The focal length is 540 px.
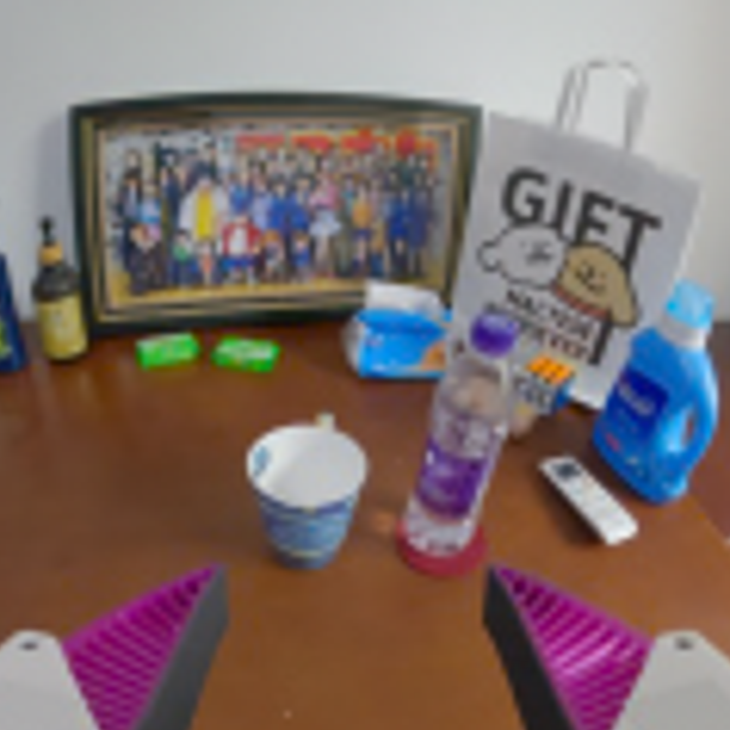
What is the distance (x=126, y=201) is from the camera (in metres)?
0.69

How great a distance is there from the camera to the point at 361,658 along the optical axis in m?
0.39

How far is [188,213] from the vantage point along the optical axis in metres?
0.72

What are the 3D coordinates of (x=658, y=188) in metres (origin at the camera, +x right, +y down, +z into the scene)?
(0.338, -0.203, 0.531)

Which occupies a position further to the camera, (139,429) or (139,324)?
(139,324)

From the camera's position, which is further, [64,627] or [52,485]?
[52,485]

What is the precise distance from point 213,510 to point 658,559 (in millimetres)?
466

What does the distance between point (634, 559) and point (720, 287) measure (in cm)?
106.8

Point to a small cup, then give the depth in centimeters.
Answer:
[306, 479], 46.4 centimeters

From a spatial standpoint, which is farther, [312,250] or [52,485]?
[312,250]

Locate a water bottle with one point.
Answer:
(460,436)

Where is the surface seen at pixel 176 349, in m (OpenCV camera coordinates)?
(-0.255, -0.021, 0.703)

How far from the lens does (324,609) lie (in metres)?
0.42

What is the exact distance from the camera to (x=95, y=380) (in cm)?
65.8

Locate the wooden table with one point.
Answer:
(40, 547)

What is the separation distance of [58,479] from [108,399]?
0.484ft

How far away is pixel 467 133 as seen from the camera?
0.77 m

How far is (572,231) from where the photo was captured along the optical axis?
2.064 feet

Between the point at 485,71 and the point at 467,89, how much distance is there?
1.88 inches

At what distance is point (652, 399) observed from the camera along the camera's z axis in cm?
53.5
